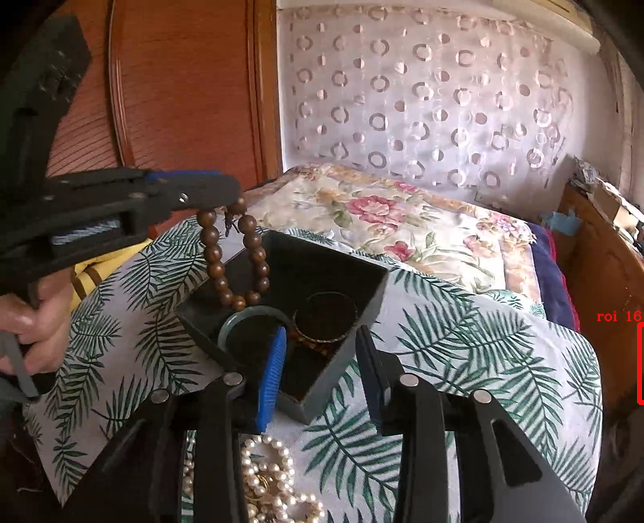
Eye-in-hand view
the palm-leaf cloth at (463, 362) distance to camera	18 centimeters
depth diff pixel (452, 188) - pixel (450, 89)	46 centimeters
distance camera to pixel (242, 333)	21 centimeters
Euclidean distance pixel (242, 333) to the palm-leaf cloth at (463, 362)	20 centimeters
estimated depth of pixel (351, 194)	112 centimeters
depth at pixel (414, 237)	84 centimeters
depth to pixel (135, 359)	19 centimeters
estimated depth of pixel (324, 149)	199 centimeters
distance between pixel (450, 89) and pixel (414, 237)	136 centimeters
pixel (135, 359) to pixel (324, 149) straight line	215 centimeters
